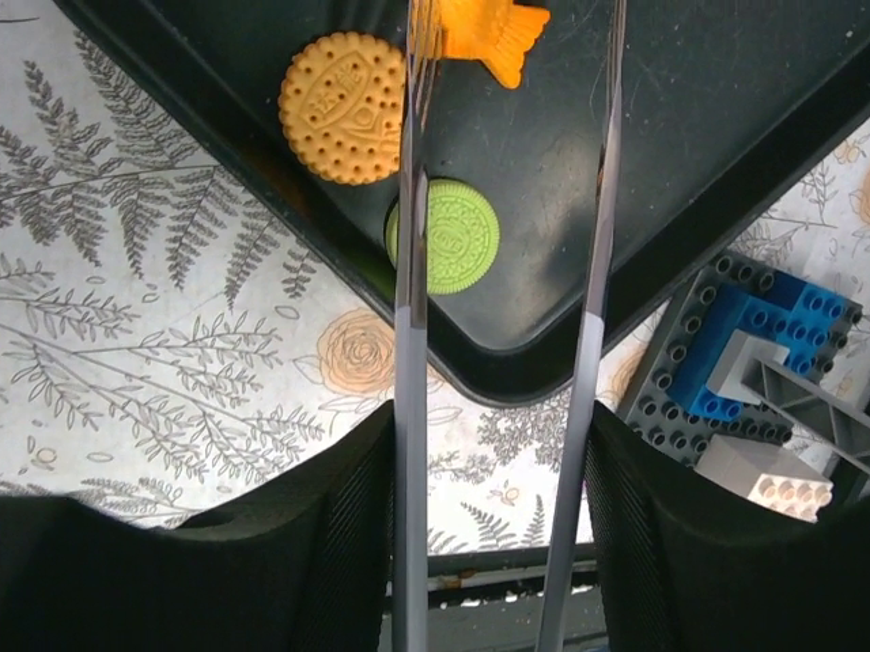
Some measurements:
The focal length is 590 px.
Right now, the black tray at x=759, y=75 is 206 mm from the gripper tips.
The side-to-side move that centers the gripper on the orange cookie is 50 mm left.
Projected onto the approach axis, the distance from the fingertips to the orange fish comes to 123 mm.
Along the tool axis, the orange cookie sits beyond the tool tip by 100 mm.
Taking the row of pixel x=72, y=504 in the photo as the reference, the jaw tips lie above it.
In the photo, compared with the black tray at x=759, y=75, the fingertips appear lower.
